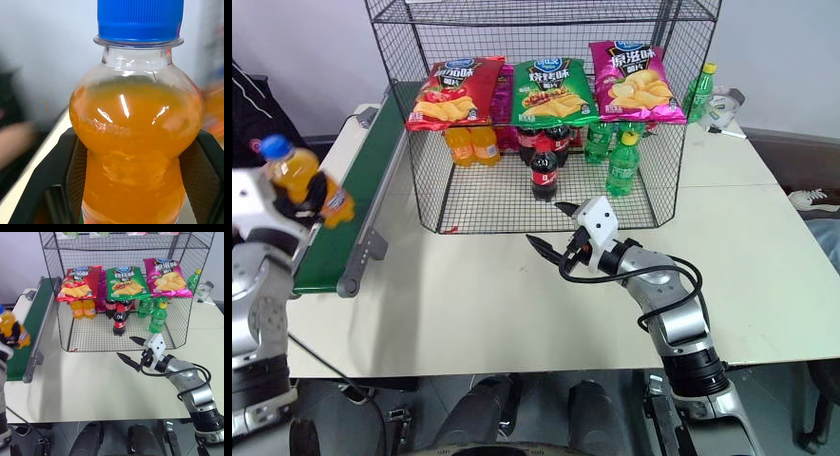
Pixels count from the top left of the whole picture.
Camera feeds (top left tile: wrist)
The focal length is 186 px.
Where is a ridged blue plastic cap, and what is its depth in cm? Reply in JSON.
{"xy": [140, 19], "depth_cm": 5.6}
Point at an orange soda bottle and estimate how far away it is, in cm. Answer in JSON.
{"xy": [135, 140], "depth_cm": 6.4}
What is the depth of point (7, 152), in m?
0.472
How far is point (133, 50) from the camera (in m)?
0.063
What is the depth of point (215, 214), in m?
0.062
